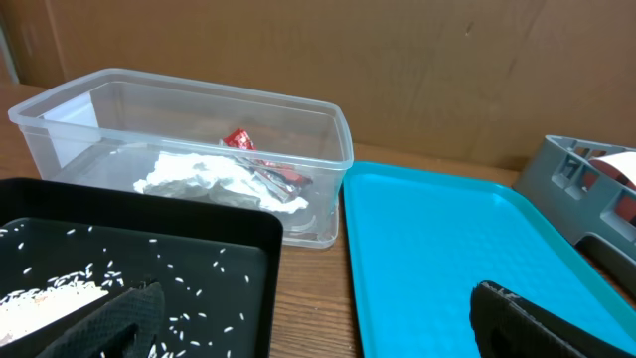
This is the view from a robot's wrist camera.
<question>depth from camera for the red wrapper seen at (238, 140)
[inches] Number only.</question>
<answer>16.7</answer>
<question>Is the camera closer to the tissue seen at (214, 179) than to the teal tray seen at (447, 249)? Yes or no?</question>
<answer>Yes.</answer>
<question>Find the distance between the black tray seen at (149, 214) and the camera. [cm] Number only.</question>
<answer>31.7</answer>
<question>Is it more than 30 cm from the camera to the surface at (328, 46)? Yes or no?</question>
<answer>Yes.</answer>
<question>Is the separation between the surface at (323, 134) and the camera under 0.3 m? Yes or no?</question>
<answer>No.</answer>
